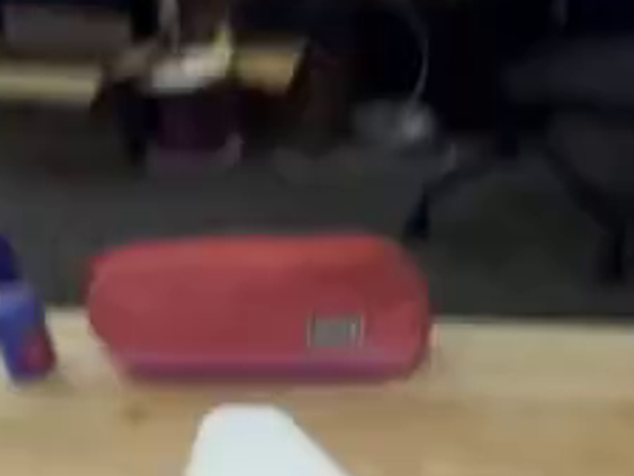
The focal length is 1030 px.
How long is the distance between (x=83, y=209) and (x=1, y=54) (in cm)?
79.2

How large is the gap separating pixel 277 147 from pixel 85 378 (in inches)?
108.93

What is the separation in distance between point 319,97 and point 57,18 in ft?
2.948

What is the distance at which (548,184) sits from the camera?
3.083 metres

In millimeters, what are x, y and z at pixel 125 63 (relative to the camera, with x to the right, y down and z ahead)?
(-608, -565, 3487)

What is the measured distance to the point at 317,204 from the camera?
122.41 inches

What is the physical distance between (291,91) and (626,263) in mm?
1389

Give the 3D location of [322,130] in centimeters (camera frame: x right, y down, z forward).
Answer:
(2.6, -36.2, 353.5)

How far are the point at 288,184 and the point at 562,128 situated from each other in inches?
37.87

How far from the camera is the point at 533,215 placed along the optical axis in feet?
9.583

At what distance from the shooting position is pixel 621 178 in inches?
120.66

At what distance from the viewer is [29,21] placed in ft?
11.894

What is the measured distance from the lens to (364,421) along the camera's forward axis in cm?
68.9

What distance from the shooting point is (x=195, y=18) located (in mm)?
3786

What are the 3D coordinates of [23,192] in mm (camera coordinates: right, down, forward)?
(-886, -135, 3332)

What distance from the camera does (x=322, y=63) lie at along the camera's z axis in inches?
138.05

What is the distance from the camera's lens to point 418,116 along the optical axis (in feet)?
11.382

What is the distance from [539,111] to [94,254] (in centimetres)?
127.8
